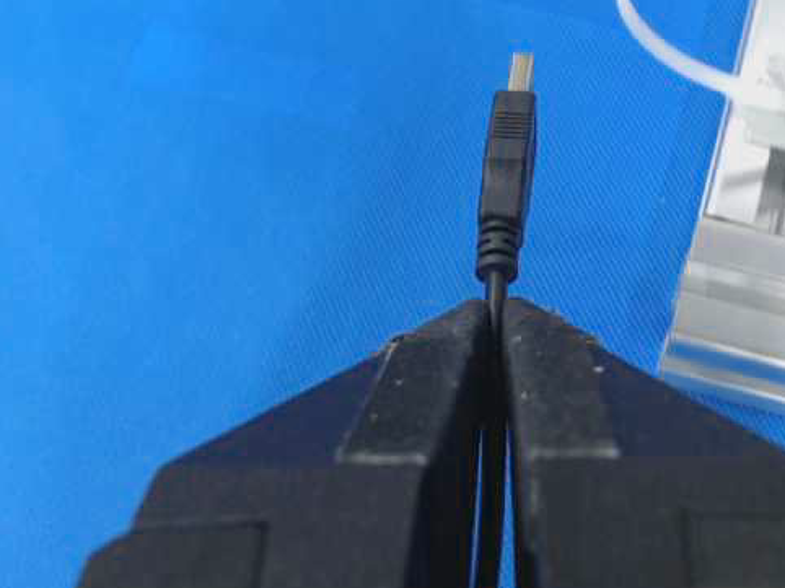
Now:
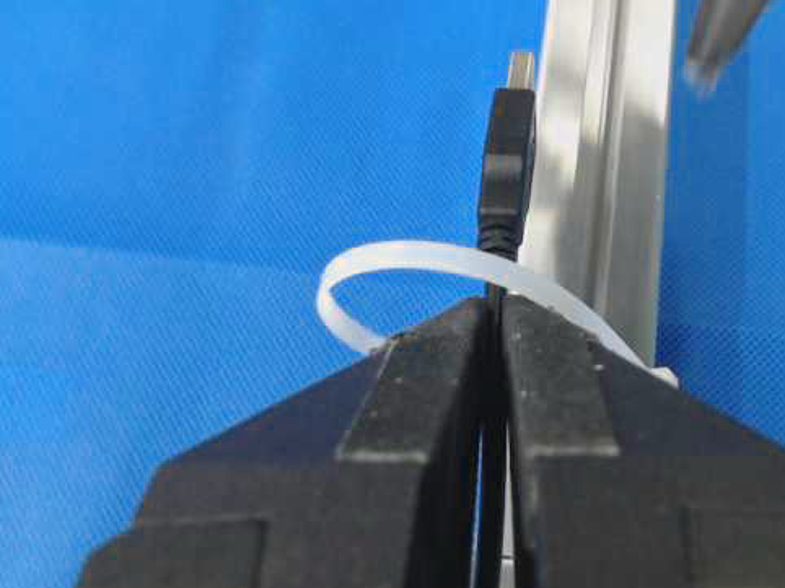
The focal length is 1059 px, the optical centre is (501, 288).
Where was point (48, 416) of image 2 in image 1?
[339, 100]
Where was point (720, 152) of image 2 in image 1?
out of view
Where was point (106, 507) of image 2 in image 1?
[384, 174]
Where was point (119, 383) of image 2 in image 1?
[398, 82]
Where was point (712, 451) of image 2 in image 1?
on the gripper
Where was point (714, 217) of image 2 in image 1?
out of view
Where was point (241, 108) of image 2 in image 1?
out of view
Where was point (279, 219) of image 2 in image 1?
out of view
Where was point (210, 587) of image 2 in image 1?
on the gripper
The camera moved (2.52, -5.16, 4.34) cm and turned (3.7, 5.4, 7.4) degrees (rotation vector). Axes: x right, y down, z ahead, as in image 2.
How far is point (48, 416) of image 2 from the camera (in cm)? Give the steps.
Match in image 1: (339, 100)
Lens distortion: small
Corrected for the turn = (339, 100) rotated by (-3.7, -5.4, -7.4) degrees = (218, 196)
Disparity in y = 196 − 416 = -220 px
Pixels from centre = 196 − 288 = -92 px
Depth = (focal length × move down − pixels from centre × move ahead) ÷ disparity = (1059 × (-5.16) − (-92) × 4.34) ÷ (-220) = (-5464.44 − (-399.28)) ÷ (-220) = -5065.16 ÷ (-220) = 23.0 cm
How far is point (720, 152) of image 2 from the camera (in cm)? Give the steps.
Match in image 1: out of view, so can't triangulate
Estimated depth ≈ 26.2 cm
